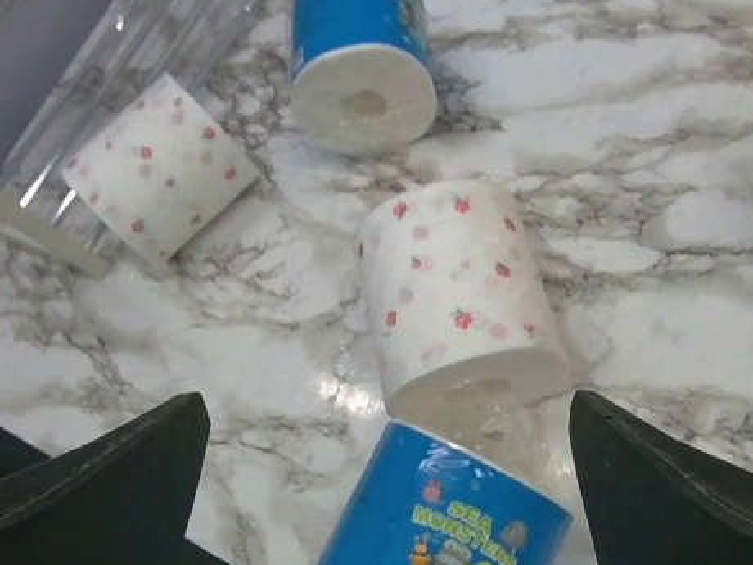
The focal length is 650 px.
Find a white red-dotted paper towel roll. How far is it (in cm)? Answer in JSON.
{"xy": [164, 167], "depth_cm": 48.7}
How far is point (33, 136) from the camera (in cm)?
69.3
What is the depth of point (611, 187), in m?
0.46
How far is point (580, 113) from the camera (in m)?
0.49
